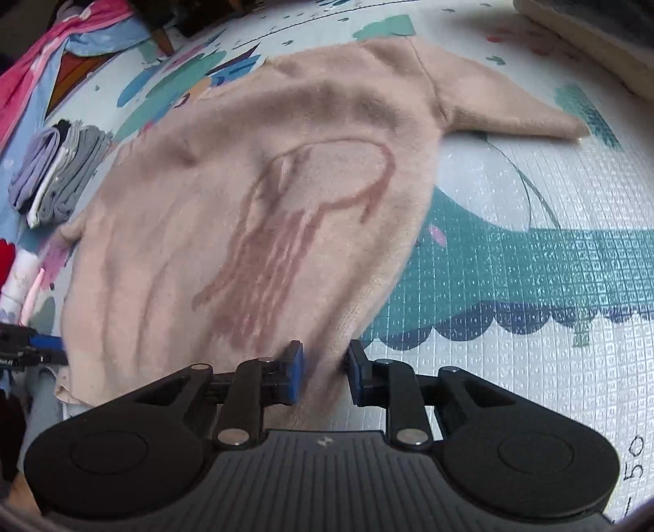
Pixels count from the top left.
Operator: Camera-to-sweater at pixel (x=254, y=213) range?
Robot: 22.7 cm
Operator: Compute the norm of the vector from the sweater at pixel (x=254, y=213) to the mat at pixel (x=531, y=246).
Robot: 20.0 cm
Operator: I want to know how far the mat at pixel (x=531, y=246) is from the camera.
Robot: 16.0 cm
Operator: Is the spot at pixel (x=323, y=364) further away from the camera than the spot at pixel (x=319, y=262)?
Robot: no
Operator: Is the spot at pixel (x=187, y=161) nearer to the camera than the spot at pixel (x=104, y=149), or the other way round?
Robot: the spot at pixel (x=187, y=161)
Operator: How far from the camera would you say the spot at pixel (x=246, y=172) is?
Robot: 27.1 cm
